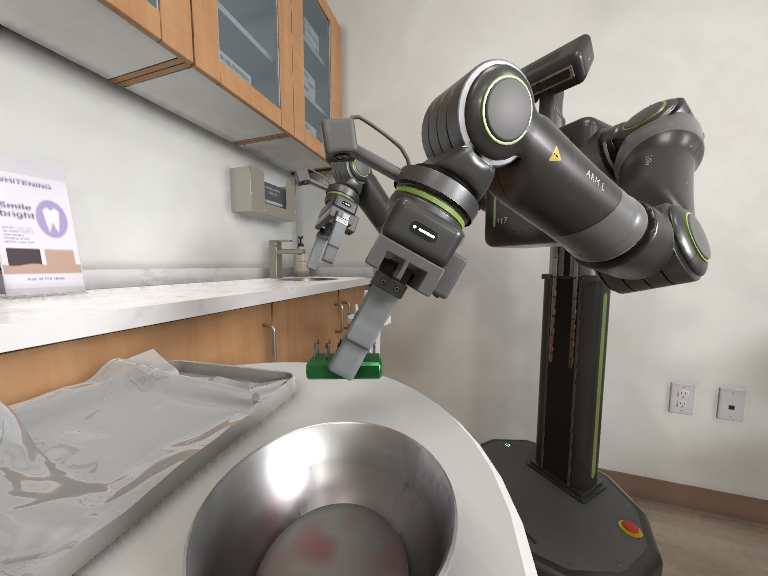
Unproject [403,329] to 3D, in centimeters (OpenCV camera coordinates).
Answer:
(9.7, 20.6, 135.7)

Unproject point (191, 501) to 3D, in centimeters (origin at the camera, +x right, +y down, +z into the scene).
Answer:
(-12.8, 14.1, 18.1)

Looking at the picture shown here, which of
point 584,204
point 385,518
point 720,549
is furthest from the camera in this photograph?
point 720,549

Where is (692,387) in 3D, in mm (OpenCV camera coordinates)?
(1158, 374, 1025)

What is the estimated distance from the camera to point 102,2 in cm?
49.3

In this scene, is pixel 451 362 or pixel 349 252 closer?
pixel 451 362

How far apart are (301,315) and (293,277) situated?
22.46 inches

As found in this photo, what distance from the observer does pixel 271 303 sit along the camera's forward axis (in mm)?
712

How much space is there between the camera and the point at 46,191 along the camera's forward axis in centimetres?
56.5

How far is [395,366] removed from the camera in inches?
54.56

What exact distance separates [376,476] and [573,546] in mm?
849

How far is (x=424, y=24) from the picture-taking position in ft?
3.985

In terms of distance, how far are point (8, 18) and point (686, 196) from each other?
1208 millimetres

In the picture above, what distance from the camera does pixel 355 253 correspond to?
55.24 inches

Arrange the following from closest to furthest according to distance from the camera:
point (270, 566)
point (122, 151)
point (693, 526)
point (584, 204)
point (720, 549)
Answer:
point (270, 566) → point (584, 204) → point (122, 151) → point (720, 549) → point (693, 526)

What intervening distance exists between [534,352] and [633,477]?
611 millimetres

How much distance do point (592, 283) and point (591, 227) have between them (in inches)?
25.42

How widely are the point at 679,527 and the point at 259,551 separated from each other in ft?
5.240

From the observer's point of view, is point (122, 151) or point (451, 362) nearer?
point (122, 151)

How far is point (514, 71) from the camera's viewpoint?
181mm

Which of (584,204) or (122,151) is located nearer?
(584,204)

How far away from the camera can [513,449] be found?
102.1 cm

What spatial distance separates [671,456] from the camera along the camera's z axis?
41.98 inches
